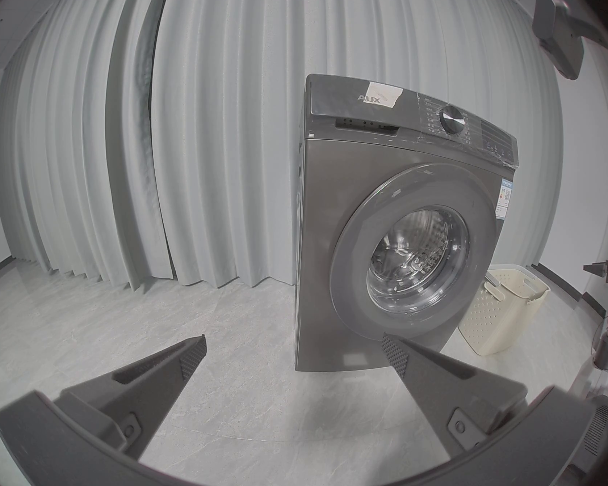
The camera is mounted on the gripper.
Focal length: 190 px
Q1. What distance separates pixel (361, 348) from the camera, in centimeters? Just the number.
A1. 54.0

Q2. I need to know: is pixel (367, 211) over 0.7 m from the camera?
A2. No

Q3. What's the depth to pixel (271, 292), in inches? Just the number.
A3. 39.8

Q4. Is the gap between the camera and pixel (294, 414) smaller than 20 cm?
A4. No

